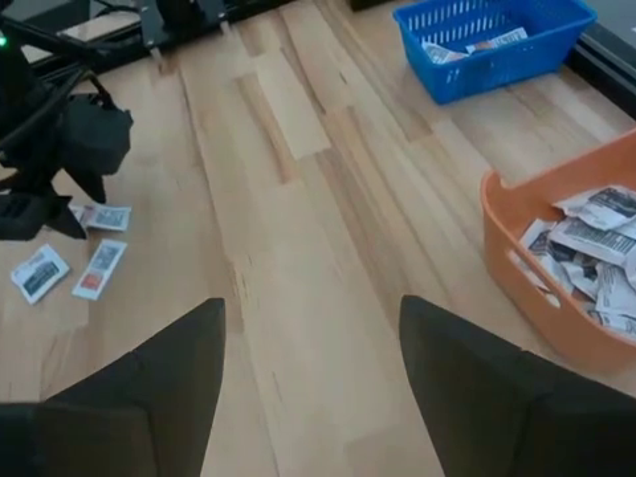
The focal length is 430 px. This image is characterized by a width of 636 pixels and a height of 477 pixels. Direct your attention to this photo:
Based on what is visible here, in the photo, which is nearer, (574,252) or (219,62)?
(574,252)

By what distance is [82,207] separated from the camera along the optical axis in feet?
1.50

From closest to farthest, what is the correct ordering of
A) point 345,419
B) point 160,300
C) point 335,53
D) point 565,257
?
point 345,419, point 565,257, point 160,300, point 335,53

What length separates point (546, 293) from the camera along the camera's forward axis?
0.28 m

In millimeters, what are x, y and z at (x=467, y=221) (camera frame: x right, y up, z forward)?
(125, 14, 377)

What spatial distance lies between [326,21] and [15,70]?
40.8cm

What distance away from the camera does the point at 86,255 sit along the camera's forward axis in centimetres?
41.8

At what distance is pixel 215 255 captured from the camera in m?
0.40

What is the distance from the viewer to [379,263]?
1.200 ft

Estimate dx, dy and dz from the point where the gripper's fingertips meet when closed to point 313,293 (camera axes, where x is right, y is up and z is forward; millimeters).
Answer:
(-4, -26, 249)

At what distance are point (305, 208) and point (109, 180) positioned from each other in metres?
0.24

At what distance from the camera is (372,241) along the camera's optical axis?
37.9cm

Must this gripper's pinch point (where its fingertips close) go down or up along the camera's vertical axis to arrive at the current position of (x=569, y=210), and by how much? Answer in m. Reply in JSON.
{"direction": "up", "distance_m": 0.041}

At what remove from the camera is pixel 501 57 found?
1.379 feet

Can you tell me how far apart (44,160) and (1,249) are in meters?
0.18

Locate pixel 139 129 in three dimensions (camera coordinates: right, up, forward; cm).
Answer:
(-22.4, 13.7, 51.8)

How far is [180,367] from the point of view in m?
0.07

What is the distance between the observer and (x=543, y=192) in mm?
343

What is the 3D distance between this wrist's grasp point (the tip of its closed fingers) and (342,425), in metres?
0.22

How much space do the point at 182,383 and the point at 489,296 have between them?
0.31 meters

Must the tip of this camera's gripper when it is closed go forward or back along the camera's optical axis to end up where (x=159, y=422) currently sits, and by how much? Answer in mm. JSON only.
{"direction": "back", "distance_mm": 52}

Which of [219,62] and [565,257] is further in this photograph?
[219,62]

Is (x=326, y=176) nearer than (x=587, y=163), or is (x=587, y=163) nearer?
(x=587, y=163)

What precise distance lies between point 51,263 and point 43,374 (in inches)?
4.73

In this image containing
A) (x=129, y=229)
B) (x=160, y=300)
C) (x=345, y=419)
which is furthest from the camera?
(x=129, y=229)

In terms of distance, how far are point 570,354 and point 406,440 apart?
12.0cm

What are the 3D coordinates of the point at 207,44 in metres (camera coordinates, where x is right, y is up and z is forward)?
(-0.159, 0.278, 0.600)
